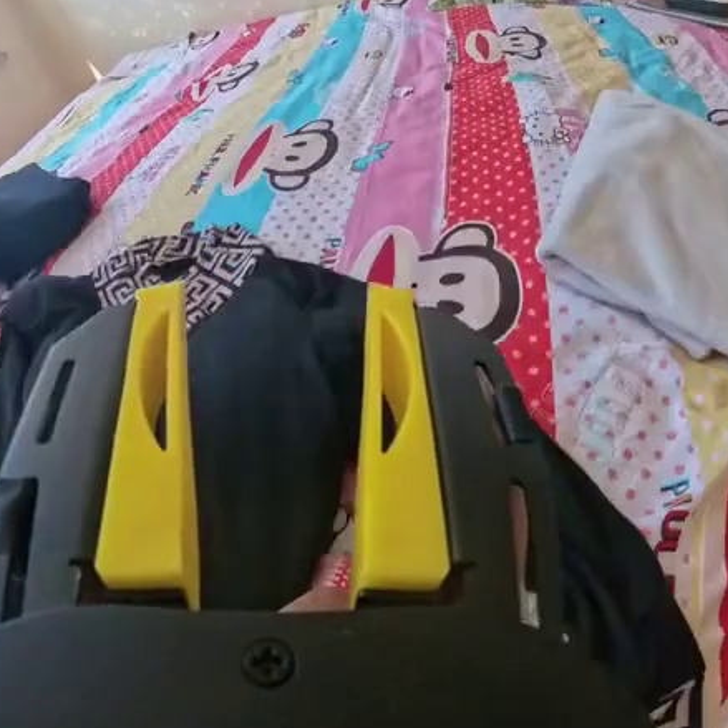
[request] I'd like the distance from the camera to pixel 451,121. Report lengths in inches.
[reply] 24.9 in.
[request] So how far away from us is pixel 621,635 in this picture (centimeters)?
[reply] 23.0 cm.
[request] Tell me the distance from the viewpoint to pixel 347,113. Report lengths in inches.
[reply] 27.8 in.
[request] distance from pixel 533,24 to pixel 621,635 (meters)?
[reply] 1.100 m.
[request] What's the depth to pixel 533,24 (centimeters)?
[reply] 83.7 cm.
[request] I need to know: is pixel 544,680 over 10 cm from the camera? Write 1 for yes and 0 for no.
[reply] 0
